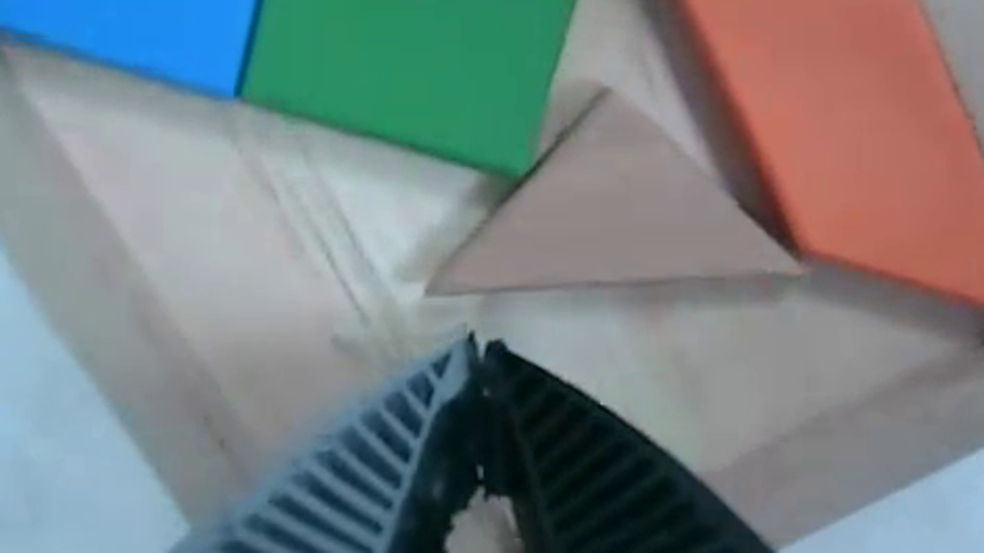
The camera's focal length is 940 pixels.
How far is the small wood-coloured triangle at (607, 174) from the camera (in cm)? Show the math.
Physical size ≈ 2.3 cm
Edges: (603, 95), (614, 282)
Size in pixels = √((614 − 603)² + (282 − 95)²) = 187 px
Distance = focal length × physical size ÷ size in pixels = 940 × 2.3 ÷ 187 = 11.6 cm
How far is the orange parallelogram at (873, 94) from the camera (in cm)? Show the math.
Physical size ≈ 2.6 cm
Edges: (749, 154), (943, 61)
Size in pixels = √((943 − 749)² + (154 − 61)²) = 215 px
Distance = focal length × physical size ÷ size in pixels = 940 × 2.6 ÷ 215 = 11.4 cm
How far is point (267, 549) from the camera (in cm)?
8.7
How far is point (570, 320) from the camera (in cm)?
12.9
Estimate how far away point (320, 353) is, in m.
0.129
